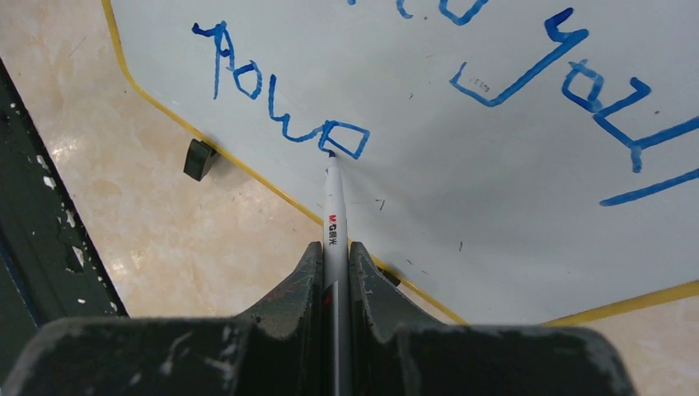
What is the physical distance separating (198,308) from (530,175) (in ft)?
0.815

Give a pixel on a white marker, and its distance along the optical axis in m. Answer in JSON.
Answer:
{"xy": [333, 202], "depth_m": 0.153}

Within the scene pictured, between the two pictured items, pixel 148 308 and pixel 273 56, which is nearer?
pixel 273 56

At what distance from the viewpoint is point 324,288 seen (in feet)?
0.304

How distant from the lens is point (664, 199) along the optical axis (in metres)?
0.115

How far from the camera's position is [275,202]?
0.856 feet

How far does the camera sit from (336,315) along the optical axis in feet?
0.313

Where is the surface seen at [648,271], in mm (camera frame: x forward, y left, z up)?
(135, -115, -27)

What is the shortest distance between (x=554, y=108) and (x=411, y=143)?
0.181 feet

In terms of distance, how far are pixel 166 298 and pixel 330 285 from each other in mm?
230

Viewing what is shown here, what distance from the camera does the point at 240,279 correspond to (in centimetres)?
26.8

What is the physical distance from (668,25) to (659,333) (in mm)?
252

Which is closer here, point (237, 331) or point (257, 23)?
point (237, 331)

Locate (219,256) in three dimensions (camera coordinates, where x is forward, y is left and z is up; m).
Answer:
(0.268, 0.098, -0.042)

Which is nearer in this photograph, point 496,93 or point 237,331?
point 237,331

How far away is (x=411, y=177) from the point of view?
166 millimetres

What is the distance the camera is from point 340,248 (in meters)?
0.133

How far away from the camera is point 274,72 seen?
164 millimetres
